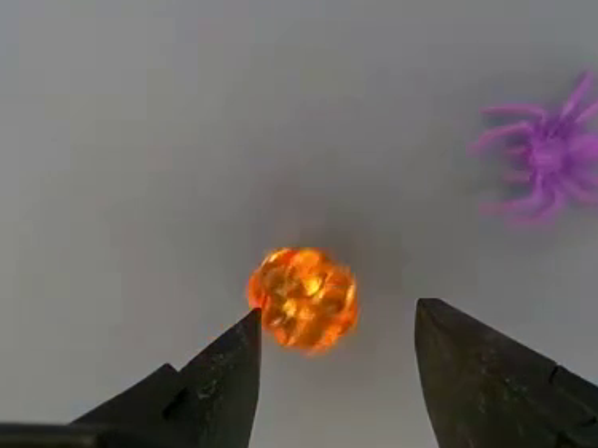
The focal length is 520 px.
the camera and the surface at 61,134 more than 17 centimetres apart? nope
